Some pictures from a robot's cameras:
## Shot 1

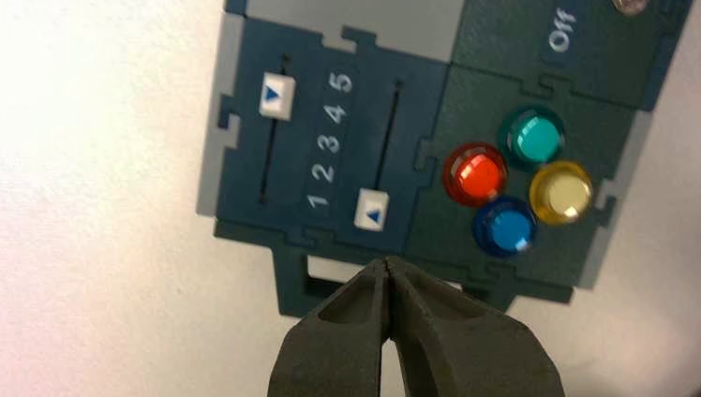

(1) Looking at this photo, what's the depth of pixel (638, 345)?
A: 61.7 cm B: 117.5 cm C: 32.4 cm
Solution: C
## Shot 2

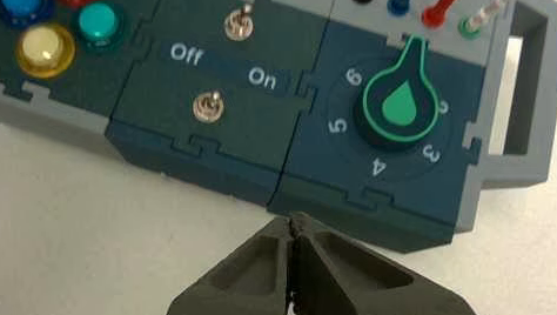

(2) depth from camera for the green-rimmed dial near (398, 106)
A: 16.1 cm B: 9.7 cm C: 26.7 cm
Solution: C
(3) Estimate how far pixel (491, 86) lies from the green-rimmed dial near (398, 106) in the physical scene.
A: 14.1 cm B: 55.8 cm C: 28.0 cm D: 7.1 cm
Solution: D
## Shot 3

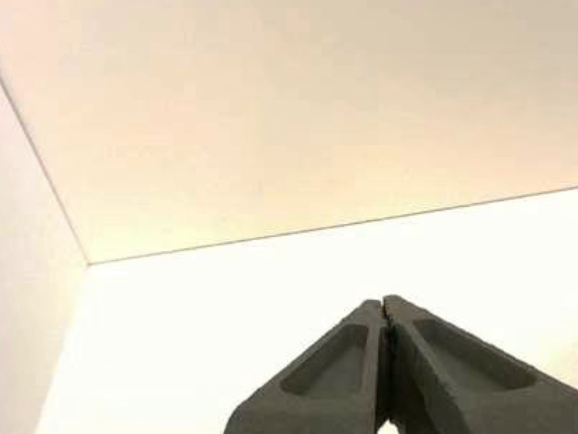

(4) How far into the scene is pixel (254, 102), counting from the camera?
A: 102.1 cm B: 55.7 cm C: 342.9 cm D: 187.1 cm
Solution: B
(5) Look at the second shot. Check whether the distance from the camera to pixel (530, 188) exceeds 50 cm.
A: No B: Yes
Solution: A
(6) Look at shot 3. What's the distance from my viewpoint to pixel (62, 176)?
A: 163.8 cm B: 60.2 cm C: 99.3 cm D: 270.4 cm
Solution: B
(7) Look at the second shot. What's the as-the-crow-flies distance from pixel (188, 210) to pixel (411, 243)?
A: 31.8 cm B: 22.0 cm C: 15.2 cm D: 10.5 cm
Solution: C
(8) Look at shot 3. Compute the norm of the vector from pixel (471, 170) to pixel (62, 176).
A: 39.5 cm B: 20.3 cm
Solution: A
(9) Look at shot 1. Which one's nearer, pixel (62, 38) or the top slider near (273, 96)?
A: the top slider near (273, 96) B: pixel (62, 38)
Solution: A
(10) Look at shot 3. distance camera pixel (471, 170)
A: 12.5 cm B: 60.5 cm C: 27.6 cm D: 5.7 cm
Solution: B
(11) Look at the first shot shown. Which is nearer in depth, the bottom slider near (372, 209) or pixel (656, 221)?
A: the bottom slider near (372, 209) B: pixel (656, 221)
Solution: A
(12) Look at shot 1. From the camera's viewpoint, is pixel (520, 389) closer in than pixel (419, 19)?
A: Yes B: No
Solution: A
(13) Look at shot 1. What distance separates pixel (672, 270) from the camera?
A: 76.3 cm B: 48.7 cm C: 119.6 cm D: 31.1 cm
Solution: D
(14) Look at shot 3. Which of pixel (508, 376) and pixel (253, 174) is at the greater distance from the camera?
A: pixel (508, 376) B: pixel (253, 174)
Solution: B
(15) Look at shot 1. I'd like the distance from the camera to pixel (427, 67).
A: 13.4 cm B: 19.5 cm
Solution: B
